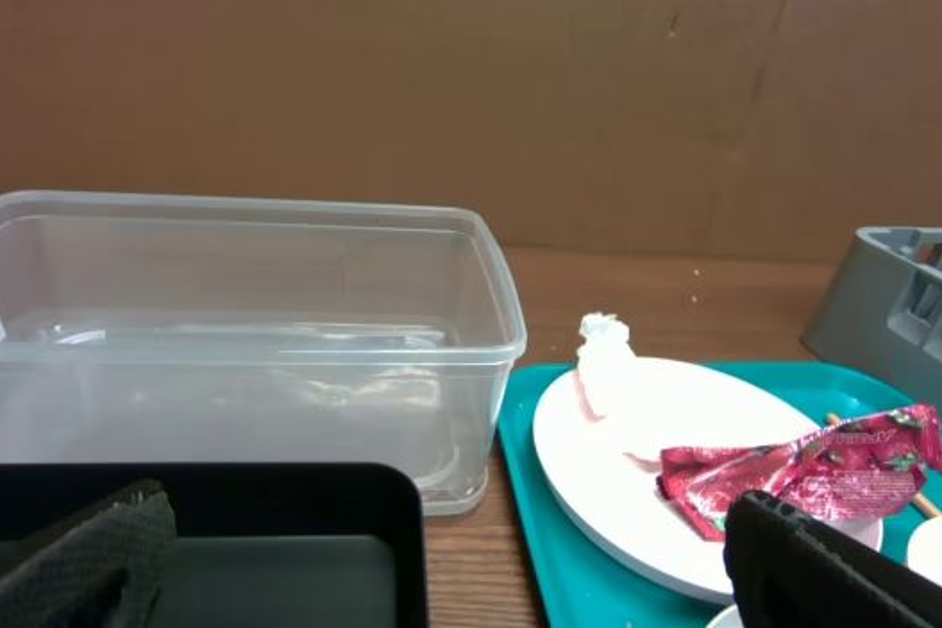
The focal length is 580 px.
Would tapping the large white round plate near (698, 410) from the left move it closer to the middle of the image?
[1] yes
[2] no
2

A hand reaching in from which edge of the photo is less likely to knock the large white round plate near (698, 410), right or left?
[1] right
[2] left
2

